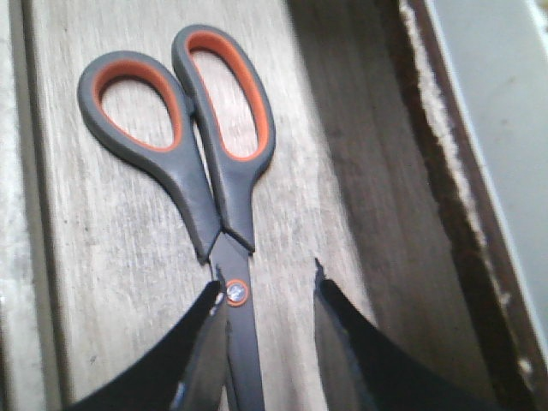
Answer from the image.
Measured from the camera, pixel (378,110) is 235 mm away.
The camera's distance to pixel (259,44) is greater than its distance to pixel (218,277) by 50 mm.
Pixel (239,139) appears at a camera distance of 195 mm.
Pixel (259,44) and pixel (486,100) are 131 mm apart.
